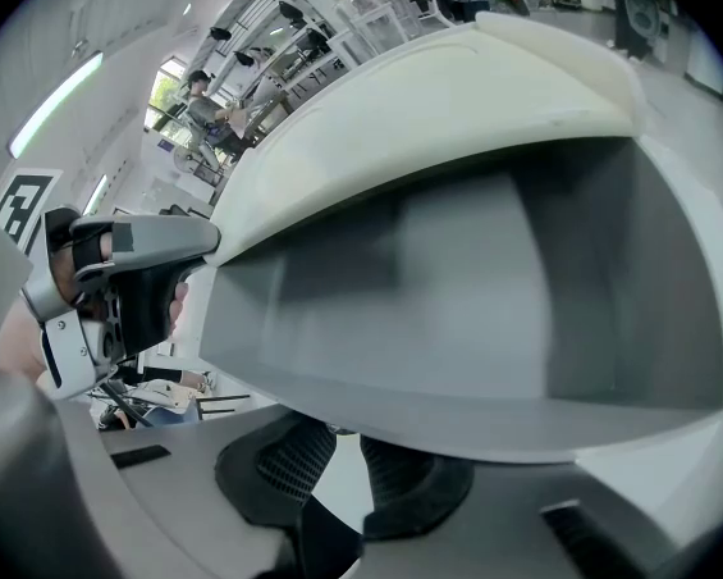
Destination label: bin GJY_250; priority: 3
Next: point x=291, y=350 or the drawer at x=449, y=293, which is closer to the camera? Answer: The drawer at x=449, y=293
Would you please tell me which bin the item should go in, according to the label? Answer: Bin GJY_250
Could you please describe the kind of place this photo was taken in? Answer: It looks like a bright indoor lab or workshop with white walls and ceiling lights.
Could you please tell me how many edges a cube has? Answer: A cube has 12 edges.
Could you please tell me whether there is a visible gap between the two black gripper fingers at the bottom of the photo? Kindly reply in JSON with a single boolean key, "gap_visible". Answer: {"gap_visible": true}
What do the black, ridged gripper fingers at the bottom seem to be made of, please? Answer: They seem to be made of rubber or a flexible plastic.
